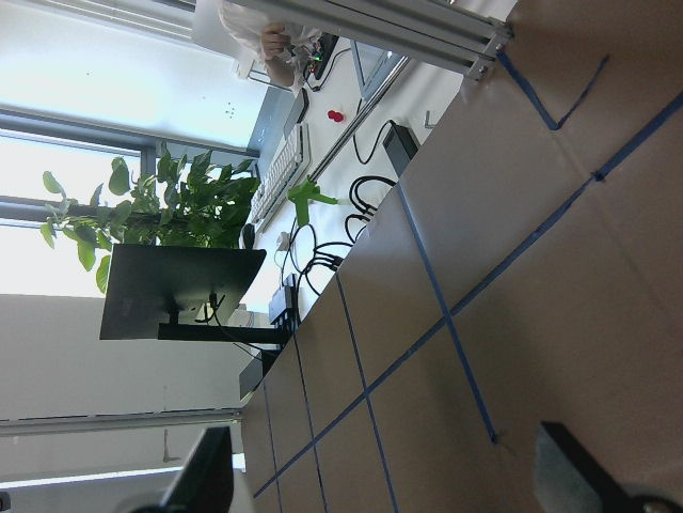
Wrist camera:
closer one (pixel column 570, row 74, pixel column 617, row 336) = pixel column 617, row 336
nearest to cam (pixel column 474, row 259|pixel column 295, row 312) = pixel column 474, row 259
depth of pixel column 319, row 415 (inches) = 37.2
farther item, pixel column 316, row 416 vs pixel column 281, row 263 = pixel column 281, row 263
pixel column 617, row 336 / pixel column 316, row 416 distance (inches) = 25.7
